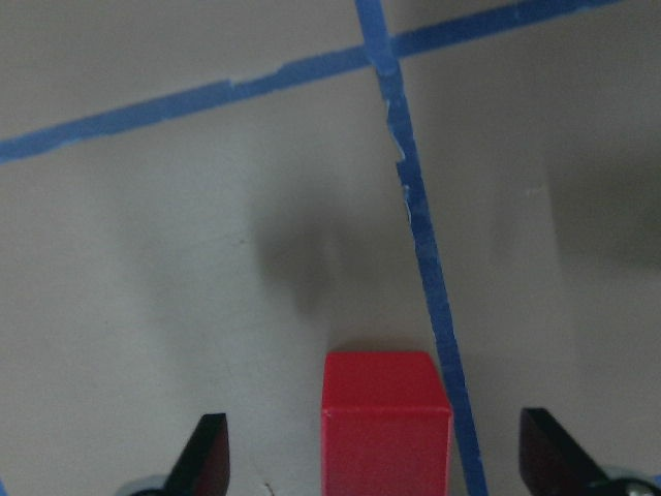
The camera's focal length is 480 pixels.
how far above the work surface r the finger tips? 6.5 cm
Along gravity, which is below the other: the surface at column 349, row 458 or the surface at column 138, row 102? the surface at column 138, row 102
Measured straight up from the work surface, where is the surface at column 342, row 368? 1.6 cm
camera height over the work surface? 20.7 cm
